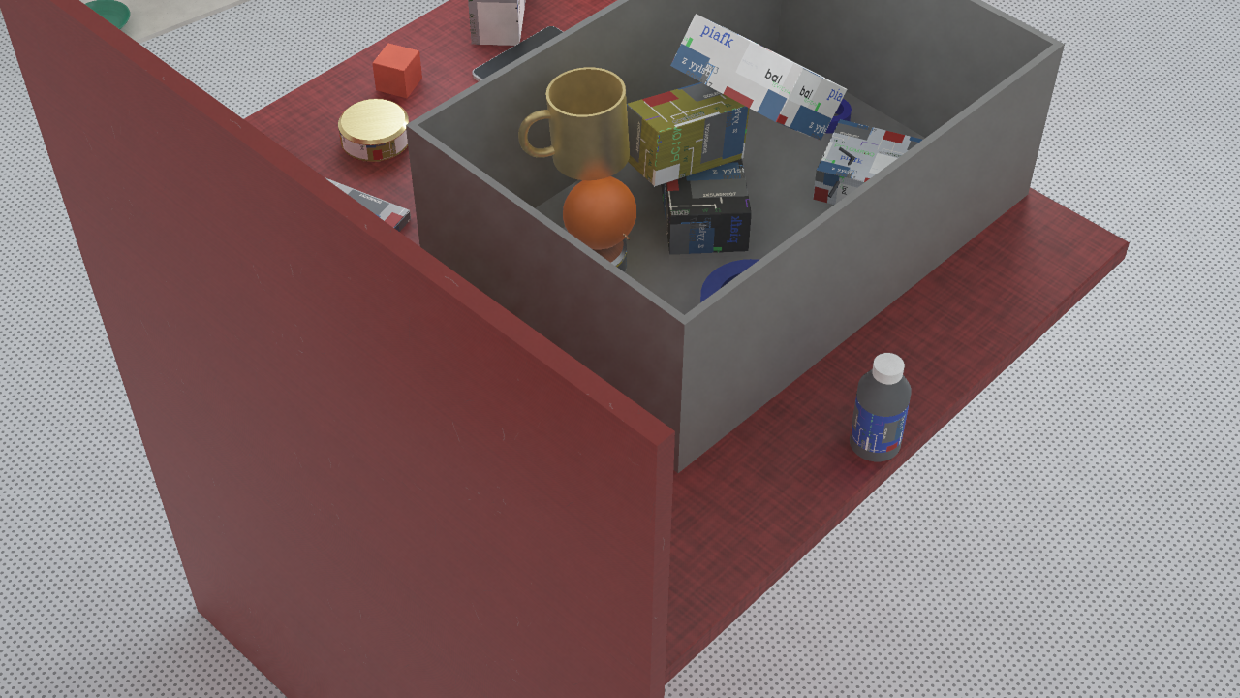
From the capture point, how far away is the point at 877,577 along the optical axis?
2621 mm

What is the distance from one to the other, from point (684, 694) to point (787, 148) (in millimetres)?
881

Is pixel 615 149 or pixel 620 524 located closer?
pixel 620 524

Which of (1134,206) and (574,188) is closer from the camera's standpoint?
(574,188)

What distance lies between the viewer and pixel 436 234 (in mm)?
1814

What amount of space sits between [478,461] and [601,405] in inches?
10.15

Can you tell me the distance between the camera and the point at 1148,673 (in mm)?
2504

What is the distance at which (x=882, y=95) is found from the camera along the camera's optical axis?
2.07 metres

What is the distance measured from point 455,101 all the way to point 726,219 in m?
0.34

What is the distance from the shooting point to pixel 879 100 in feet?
6.82

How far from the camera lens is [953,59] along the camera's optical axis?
194.8 centimetres

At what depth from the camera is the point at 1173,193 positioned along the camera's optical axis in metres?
3.23

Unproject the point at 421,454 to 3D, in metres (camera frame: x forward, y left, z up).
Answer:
(1.595, 0.189, -0.100)

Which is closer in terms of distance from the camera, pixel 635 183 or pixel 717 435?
pixel 717 435

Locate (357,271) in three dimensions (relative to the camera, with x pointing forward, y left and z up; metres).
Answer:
(1.472, 0.231, 0.068)

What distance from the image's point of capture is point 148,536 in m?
2.67

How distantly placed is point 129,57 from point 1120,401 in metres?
1.88

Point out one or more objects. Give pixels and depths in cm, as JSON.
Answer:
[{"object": "box", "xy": [685, 132], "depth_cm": 184.8}]
